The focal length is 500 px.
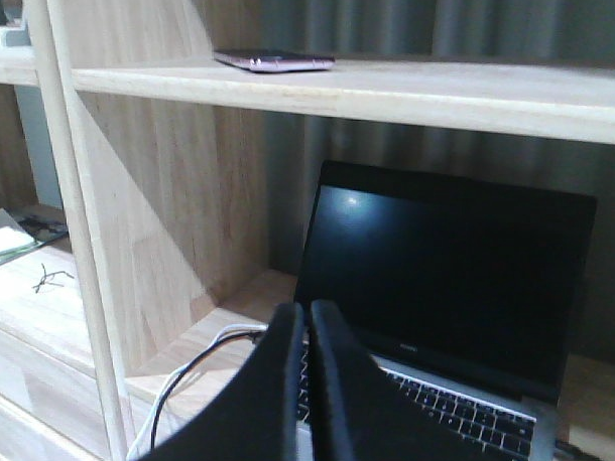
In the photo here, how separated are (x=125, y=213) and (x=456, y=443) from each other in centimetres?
49.2

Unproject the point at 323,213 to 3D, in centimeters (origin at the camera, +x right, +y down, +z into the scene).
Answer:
(2.0, -2.1, 62.7)

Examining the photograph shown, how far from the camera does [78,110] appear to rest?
438 mm

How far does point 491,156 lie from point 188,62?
38.9 cm

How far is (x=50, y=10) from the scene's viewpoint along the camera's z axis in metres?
0.40

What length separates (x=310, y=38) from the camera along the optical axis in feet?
2.23

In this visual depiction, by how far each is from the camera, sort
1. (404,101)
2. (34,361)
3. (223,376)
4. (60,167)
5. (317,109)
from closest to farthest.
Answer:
(404,101) < (317,109) < (60,167) < (223,376) < (34,361)

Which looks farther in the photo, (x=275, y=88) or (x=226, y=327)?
(x=226, y=327)

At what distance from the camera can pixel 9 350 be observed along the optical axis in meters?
0.68

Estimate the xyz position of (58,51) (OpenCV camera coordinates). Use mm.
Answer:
(-210, -151, 415)

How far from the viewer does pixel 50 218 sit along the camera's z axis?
1016 mm

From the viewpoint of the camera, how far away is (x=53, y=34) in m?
0.41

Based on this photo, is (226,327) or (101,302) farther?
(226,327)

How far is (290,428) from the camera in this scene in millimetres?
64

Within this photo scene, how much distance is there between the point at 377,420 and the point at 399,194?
52.9 centimetres

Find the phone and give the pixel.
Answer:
(275, 59)

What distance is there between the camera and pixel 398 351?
579 millimetres

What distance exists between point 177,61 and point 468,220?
0.35 m
